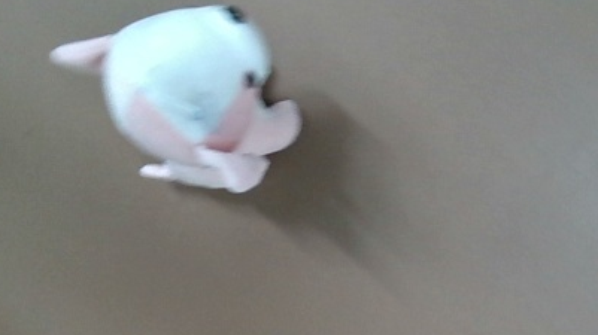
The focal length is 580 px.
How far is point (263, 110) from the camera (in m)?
0.471
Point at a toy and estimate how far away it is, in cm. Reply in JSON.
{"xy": [184, 70], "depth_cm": 36.0}
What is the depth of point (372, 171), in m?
0.505
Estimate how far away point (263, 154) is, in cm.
52.1
